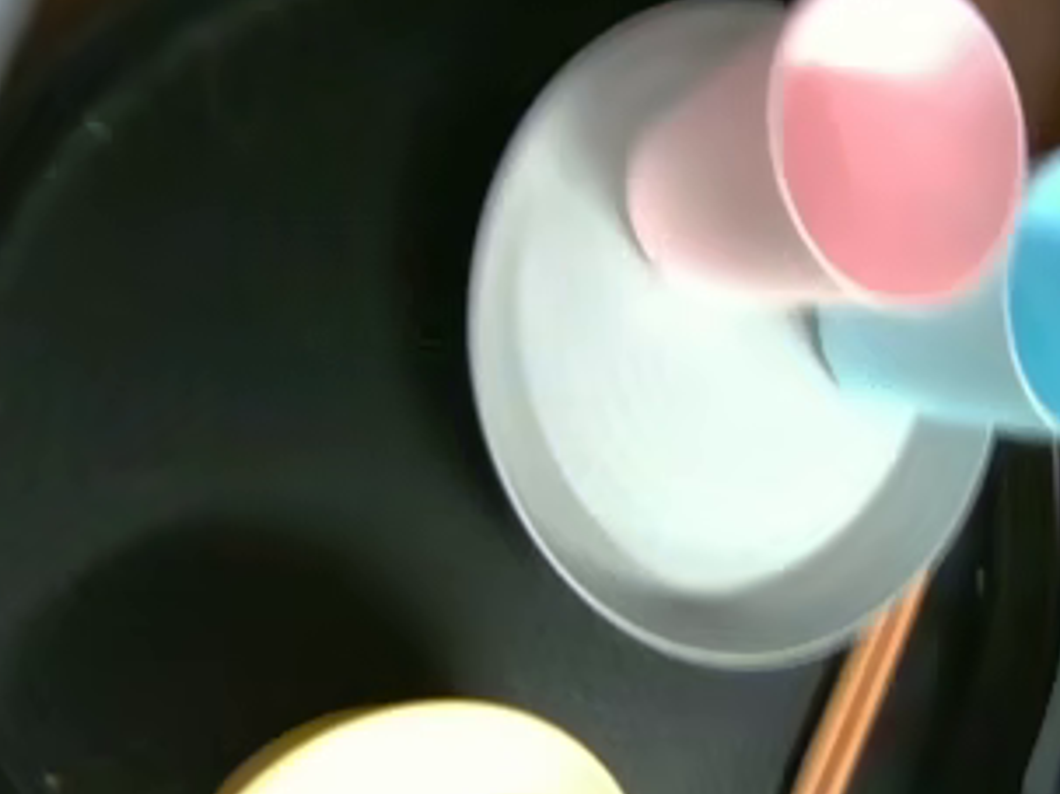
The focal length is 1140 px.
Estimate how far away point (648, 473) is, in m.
0.332
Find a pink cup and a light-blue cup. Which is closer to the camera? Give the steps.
Pink cup: pixel (823, 180), depth ≈ 25.6 cm
Light-blue cup: pixel (963, 365), depth ≈ 29.9 cm
Depths: 25.6 < 29.9
Answer: pink cup
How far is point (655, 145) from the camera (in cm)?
29.9
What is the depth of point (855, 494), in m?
0.375
